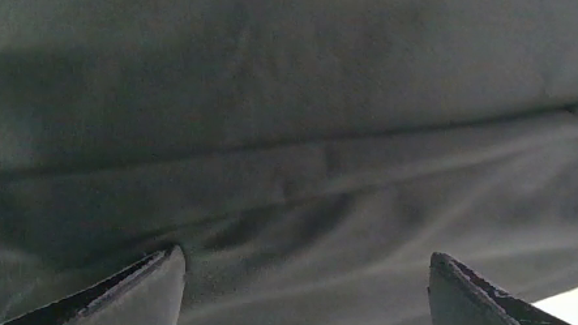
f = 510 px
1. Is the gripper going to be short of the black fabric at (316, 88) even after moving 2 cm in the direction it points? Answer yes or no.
yes
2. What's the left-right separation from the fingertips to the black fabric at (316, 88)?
right 0.3 cm
